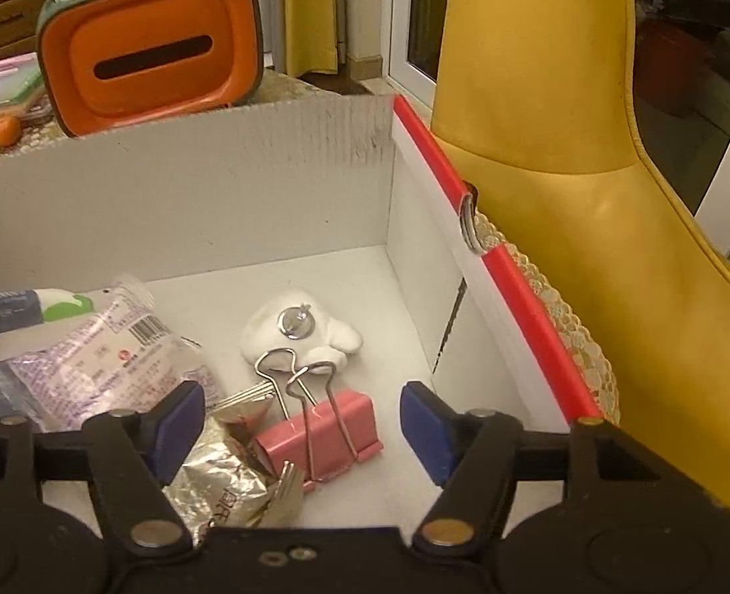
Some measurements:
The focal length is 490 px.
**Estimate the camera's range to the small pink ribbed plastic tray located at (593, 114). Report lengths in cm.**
Can't see any small pink ribbed plastic tray

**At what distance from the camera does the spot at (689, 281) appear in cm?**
Approx. 34.0 centimeters

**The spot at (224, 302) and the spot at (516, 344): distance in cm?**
Approx. 17.9 centimeters

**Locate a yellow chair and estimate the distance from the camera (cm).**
(581, 154), 33.7 centimeters

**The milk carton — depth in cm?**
Not found

